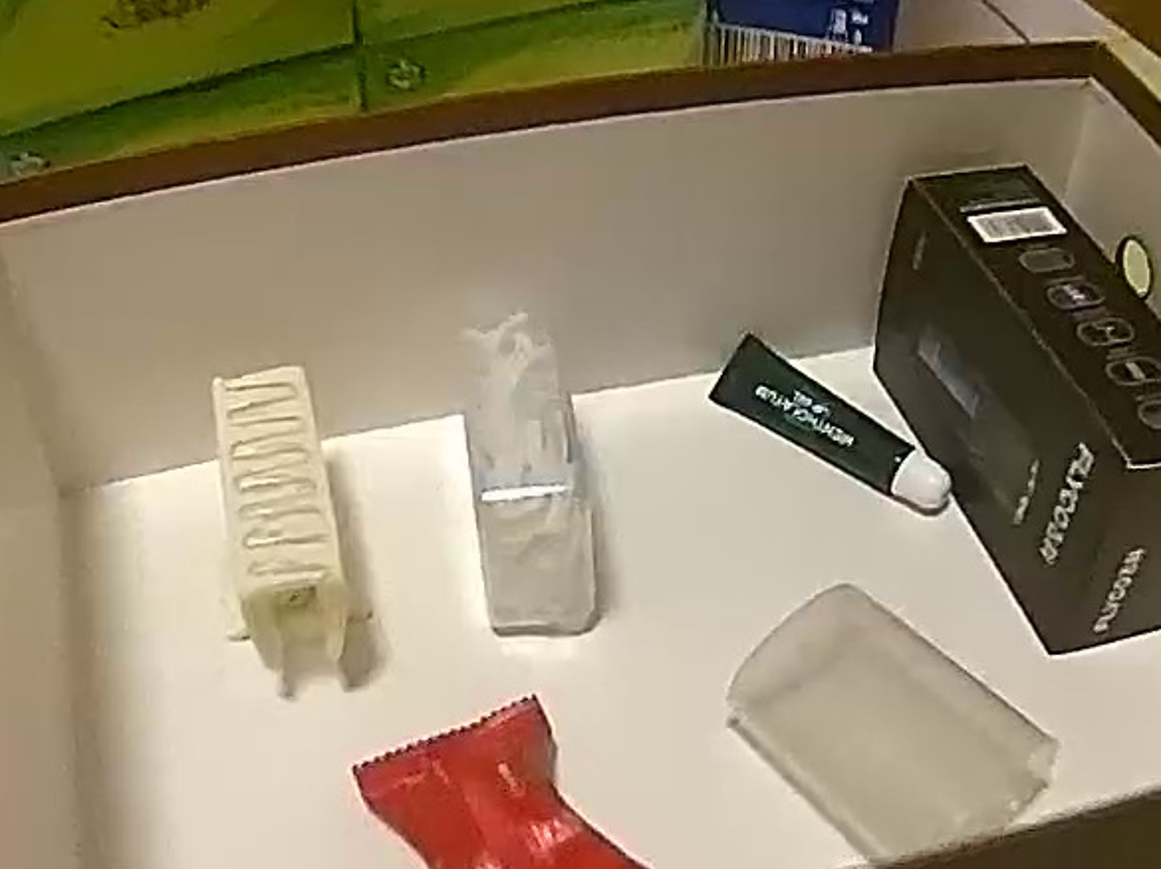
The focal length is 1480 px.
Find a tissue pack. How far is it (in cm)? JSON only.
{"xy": [526, 479], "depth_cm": 37.5}
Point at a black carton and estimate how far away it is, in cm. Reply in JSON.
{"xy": [1062, 409], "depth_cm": 36.2}
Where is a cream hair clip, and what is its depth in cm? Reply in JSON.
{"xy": [288, 508], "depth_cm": 38.7}
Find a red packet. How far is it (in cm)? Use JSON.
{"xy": [507, 846], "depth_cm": 34.2}
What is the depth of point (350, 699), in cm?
40.3
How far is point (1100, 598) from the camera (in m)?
0.380
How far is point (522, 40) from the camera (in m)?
0.486
